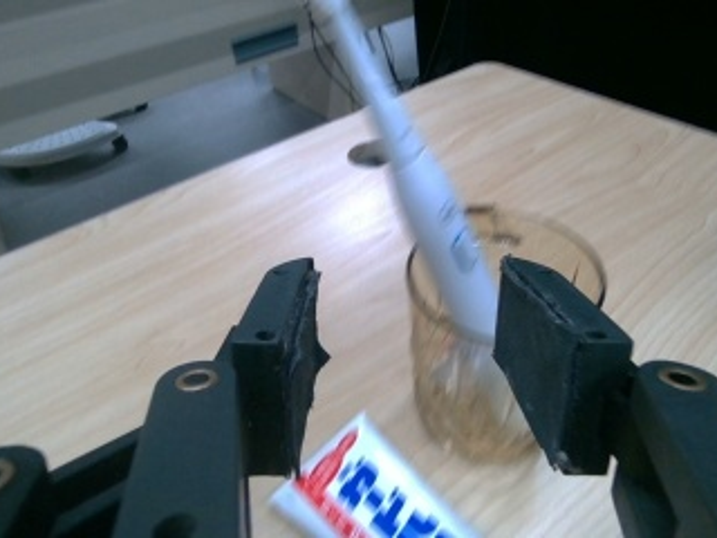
**Question:** The point at (x=626, y=59) vs the point at (x=261, y=512), which is nearer the lens?
**Answer:** point at (x=261, y=512)

**Question:** From the point at (x=52, y=214), how far is the point at (x=261, y=512)? Measure in millimetres. No need to be exact. Leave out the unit.
**Answer:** 1638

**Question:** need distance the point at (x=184, y=101) to the point at (x=511, y=209)
Measure in millimetres. No need to be exact. Leave out the unit.
**Answer:** 2055

**Question:** What distance is the point at (x=52, y=214) from the camera at? Measure in millimetres. No need to be exact. Leave out the unit.
**Answer:** 1544

**Question:** Is the point at (x=184, y=101) more remote from the camera than the point at (x=574, y=151)?
**Answer:** Yes.

**Question:** Tell me the distance from the viewpoint to the point at (x=511, y=209). Measure in millimetres. No need to be exact. Leave out the unit.
**Answer:** 386

